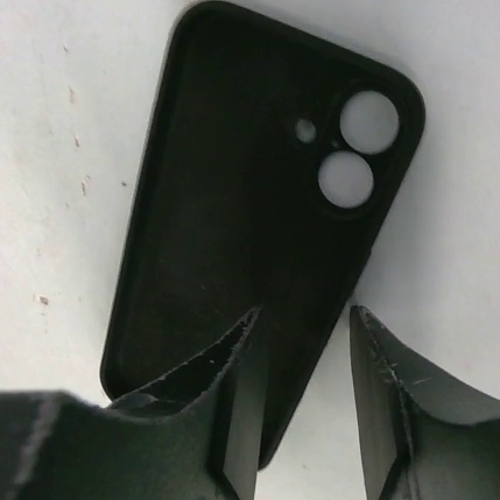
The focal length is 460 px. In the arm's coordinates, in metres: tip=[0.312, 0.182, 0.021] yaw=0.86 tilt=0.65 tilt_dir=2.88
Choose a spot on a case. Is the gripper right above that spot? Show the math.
Case: pixel (248, 204)
Spot straight below the gripper: (313, 312)
Offset right in the image ≈ -0.021 m
Offset up in the image ≈ 0.036 m
Image right, in the arm's axes = (cos(yaw), sin(yaw)) = (cos(0.86), sin(0.86)) = (0.652, 0.758)
Image up, in the arm's axes = (-sin(yaw), cos(yaw)) = (-0.758, 0.652)
Move = offset right × image right + offset up × image up = -0.021 × (0.652, 0.758) + 0.036 × (-0.758, 0.652) = (-0.041, 0.008) m
Target = tip + move = (0.312, 0.182) + (-0.041, 0.008) = (0.271, 0.190) m
Length of the move = √((-0.041)² + 0.008²) = 0.042 m
Lined up (within 0.02 m)? 0.042 ≥ 0.02, so no
